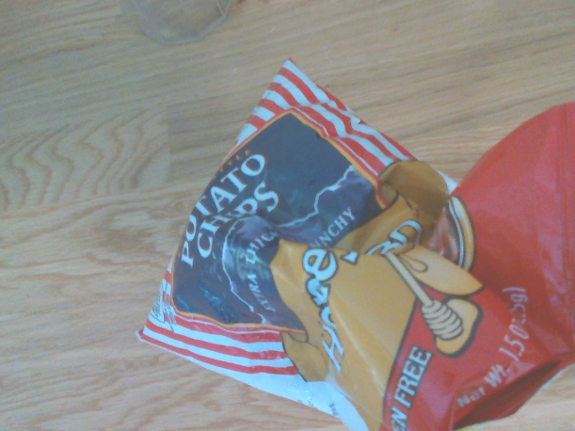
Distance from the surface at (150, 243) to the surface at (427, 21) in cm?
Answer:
Estimated: 21.4 centimeters.
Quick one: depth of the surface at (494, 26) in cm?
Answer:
33.5 centimeters or so.
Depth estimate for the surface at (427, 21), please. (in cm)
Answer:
Approximately 34.3 centimeters.
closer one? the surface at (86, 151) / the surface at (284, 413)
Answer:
The surface at (284, 413) is closest.
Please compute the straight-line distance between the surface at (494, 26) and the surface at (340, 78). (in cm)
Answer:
9.4 centimeters
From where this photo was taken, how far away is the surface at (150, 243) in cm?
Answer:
That's 34.6 centimeters.
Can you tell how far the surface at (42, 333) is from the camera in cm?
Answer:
The depth is 34.8 centimeters.
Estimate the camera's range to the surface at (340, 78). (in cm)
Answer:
Depth: 34.7 centimeters.
